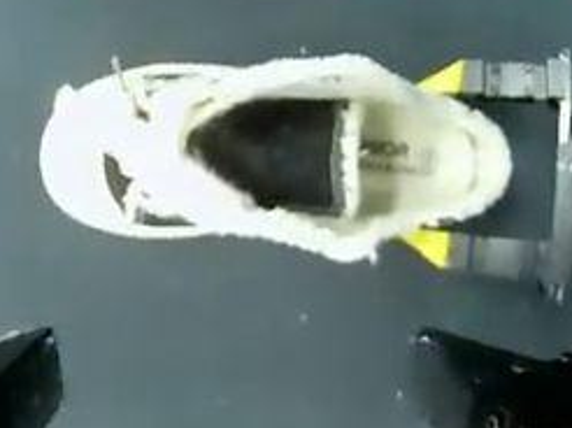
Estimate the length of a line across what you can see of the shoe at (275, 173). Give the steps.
True size ~ 7.8 cm
Endpoints: (275, 61), (275, 240)
Apparent size = 240 - 61 = 179 px
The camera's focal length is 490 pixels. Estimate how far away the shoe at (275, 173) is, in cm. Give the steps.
Distance = focal length * true size / apparent size = 490 * 7.8 / 179 = 21.4 cm
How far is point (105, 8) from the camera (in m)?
0.311
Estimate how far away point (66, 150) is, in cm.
25.5
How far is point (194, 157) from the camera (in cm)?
22.3
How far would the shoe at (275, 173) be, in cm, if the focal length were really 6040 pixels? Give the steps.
Distance = focal length * true size / apparent size = 6040 * 7.8 / 179 = 263.2 cm
